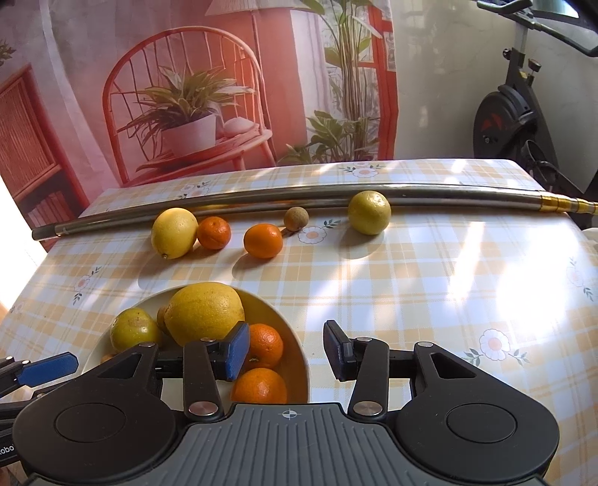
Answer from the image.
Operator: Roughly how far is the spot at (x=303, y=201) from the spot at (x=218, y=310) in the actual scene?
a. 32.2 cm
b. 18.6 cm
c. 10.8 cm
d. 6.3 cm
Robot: b
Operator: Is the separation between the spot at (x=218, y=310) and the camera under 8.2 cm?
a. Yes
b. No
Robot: b
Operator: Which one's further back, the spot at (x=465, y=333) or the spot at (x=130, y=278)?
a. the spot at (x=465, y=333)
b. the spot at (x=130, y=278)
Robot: b
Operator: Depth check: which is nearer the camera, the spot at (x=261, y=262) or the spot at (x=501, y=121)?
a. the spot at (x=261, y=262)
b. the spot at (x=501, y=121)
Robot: a
